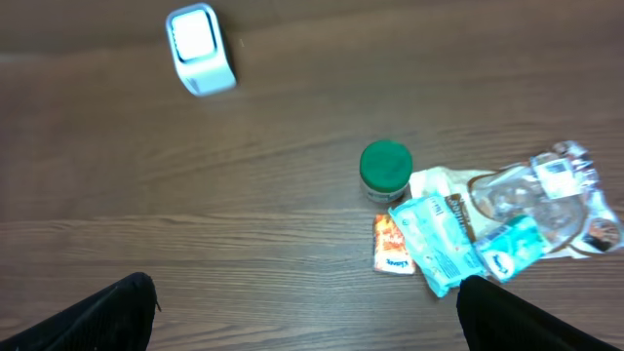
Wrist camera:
The arm's lateral step to align the jaws with the green-lidded container at 386,165 is nine centimetres right.
Distance from the claw tips to the packet at 439,245 is estimated at thirty-five centimetres.
Counting only the direction the gripper points, the green-lidded container at 386,165 is ahead of the jaw tips by twenty-nine centimetres.
